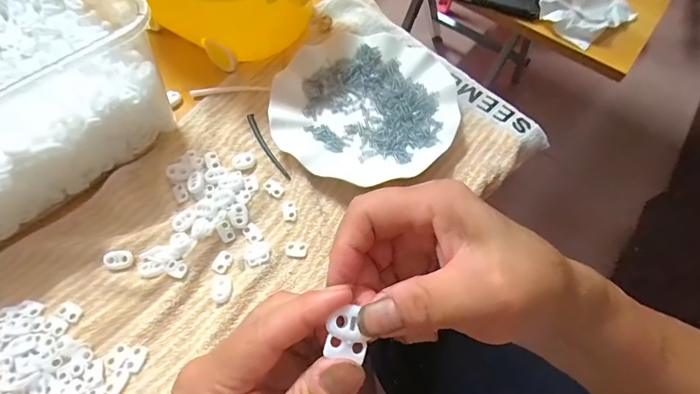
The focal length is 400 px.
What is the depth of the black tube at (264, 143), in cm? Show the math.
Opposite edges: (249, 114), (288, 180)
Actual size: about 7.6 cm
Size in pixels = sqrt((288 - 249)^2 + (180 - 114)^2) = 77 px
Depth = focal length * actual size / size in pixels = 400 * 7.6 / 77 = 39.5 cm
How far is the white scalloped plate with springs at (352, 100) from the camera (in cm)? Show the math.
Opposite edges: (267, 111), (459, 111)
Actual size: about 19.6 cm
Size in pixels = 459 - 267 = 192 px
Depth = focal length * actual size / size in pixels = 400 * 19.6 / 192 = 40.8 cm
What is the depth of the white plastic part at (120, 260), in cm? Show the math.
Opposite edges: (102, 262), (134, 258)
Actual size: about 2.7 cm
Size in pixels = sqrt((134 - 102)^2 + (262 - 258)^2) = 32 px
Depth = focal length * actual size / size in pixels = 400 * 2.7 / 32 = 33.8 cm
